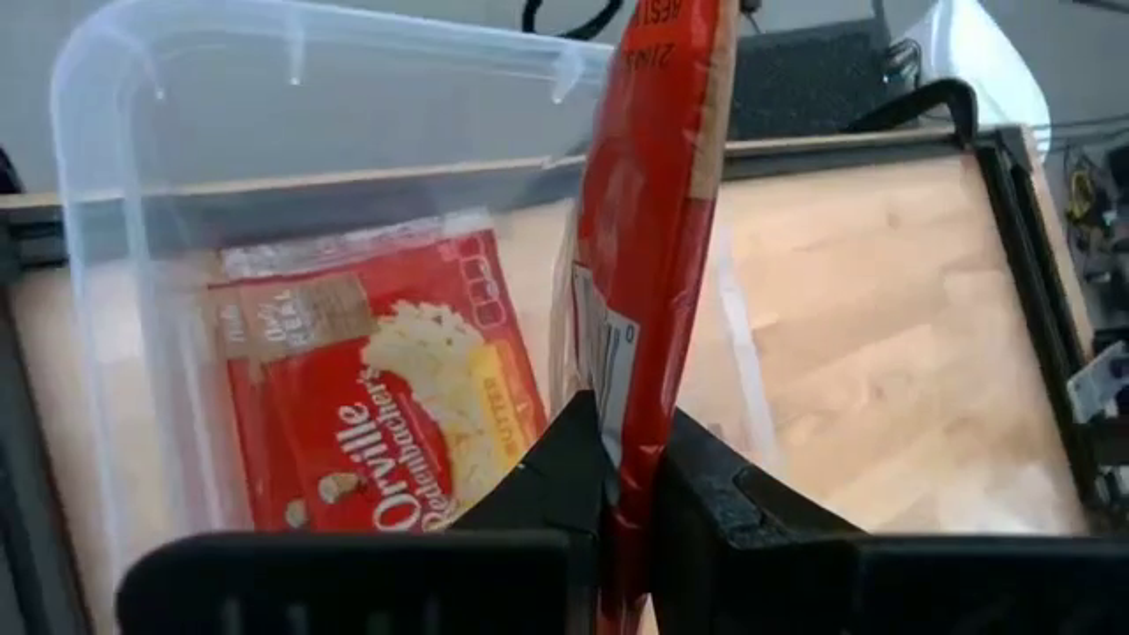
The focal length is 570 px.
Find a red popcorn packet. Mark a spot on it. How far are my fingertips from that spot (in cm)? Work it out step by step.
Where the fingertips would meet: at (622, 423), depth: about 11.0 cm
Red popcorn packet: at (390, 413), depth: about 22.5 cm
Forward = object depth - fingertip depth = 22.5 - 11.0 = 11.5 cm
Right of the fingertips: about -8.0 cm
Down from the fingertips: about 1.7 cm
Straight-line distance = sqrt(forward^2 + right^2 + down^2) = sqrt(11.5^2 + (-8.0)^2 + 1.7^2) = 14.1 cm
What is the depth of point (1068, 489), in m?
0.636
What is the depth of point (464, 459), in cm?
23.5
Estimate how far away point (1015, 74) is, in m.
1.320
